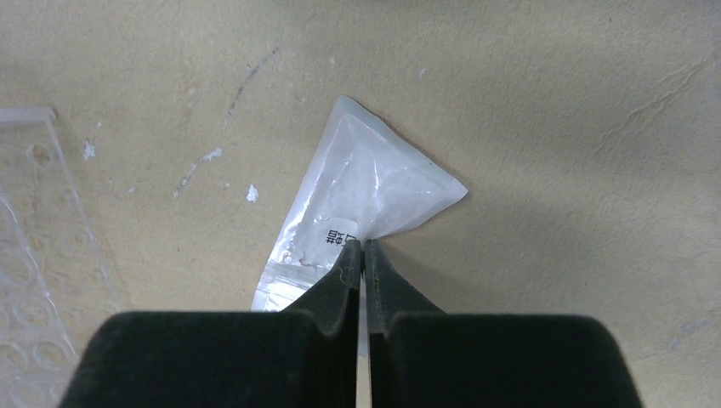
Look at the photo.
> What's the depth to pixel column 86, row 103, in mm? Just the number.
146
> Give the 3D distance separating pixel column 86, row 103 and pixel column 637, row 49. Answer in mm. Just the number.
205
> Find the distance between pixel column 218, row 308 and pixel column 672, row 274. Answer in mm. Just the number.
192
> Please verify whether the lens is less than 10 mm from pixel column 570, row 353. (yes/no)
No
